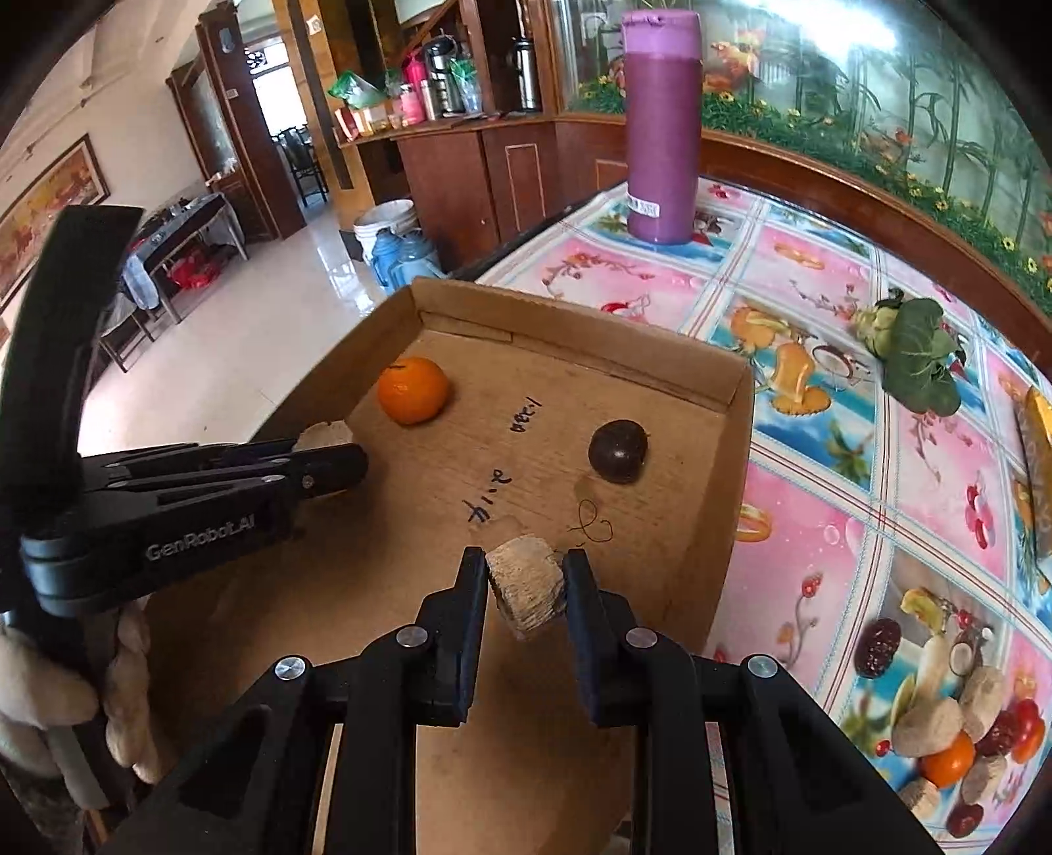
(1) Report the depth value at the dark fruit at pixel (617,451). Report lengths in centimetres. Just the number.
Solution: 16.3
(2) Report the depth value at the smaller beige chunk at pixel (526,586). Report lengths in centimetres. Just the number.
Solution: 11.0
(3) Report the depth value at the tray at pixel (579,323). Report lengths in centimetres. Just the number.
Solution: 19.2
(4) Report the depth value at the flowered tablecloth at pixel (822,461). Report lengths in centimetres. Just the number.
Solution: 16.8
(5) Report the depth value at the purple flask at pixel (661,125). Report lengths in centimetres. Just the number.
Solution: 21.9
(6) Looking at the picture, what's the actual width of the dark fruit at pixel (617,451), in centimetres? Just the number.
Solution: 2.5
